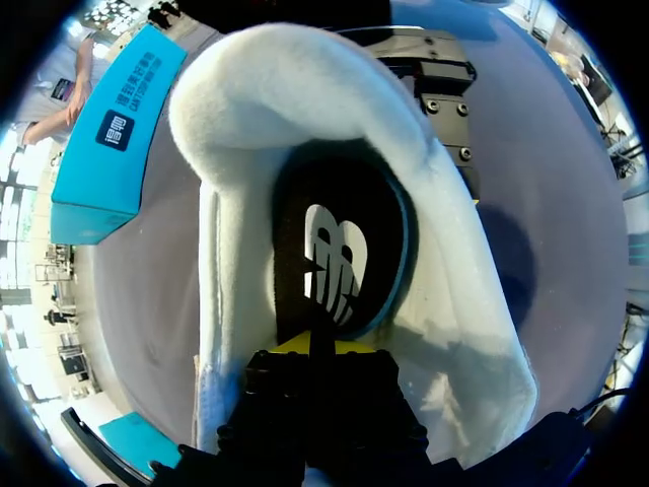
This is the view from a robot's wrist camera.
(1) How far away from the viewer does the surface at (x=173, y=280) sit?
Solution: The surface at (x=173, y=280) sits about 17.5 centimeters away.
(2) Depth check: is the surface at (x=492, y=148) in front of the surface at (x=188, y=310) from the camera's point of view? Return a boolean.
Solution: true
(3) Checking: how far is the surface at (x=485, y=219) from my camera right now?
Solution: Looks like 10.9 centimeters.
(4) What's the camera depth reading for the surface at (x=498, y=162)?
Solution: Maybe 10.5 centimeters.
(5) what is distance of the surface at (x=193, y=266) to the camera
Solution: Estimated at 16.7 centimeters.
